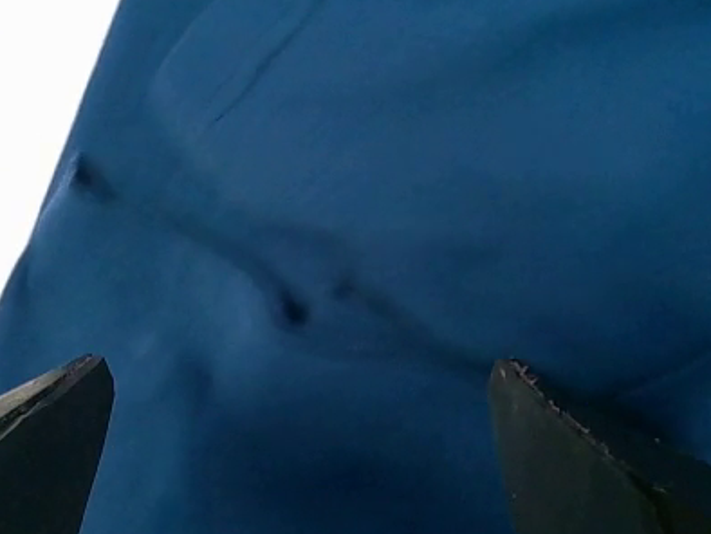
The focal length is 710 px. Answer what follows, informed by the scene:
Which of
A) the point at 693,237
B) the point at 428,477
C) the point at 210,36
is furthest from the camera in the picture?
the point at 210,36

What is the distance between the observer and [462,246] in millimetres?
158

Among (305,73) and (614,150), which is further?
(305,73)

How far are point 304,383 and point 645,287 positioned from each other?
79mm

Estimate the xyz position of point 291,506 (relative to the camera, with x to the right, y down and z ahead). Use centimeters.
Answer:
(-1.6, 6.1, 17.6)

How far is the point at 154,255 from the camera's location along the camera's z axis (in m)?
0.196

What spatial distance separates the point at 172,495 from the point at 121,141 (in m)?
0.099

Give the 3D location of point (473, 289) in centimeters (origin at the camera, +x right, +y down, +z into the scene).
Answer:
(2.6, 0.5, 15.7)

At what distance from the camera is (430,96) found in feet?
0.532

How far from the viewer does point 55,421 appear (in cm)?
11.8

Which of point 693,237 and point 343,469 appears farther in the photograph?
point 343,469

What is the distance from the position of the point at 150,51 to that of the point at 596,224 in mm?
127

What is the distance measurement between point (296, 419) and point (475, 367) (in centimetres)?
4.6

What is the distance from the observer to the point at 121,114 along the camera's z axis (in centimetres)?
19.8

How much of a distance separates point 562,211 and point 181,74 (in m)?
0.105

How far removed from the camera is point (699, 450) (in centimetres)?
14.0

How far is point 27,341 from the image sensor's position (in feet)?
0.699

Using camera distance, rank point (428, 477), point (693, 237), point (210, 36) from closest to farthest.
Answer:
point (693, 237) < point (428, 477) < point (210, 36)

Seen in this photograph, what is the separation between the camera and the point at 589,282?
0.149 meters

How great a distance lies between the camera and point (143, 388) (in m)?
0.193

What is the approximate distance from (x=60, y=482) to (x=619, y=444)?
0.092 meters

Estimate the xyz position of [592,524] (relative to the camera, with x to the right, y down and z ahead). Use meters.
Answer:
(0.032, 0.035, 0.095)

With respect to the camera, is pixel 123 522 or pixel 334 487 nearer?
pixel 334 487
